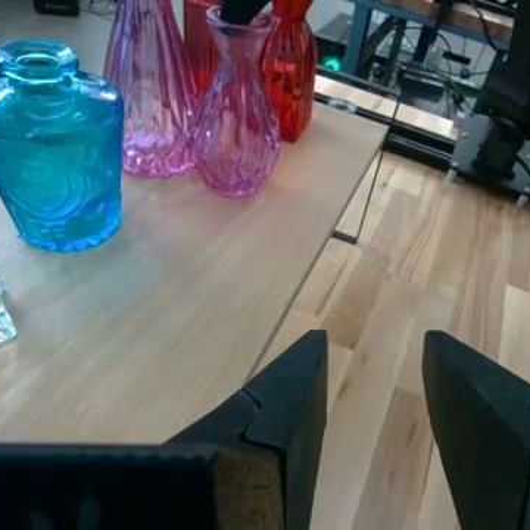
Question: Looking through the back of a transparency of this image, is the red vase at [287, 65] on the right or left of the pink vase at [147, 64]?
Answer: left

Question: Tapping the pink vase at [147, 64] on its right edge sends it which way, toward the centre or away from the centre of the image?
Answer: away from the centre

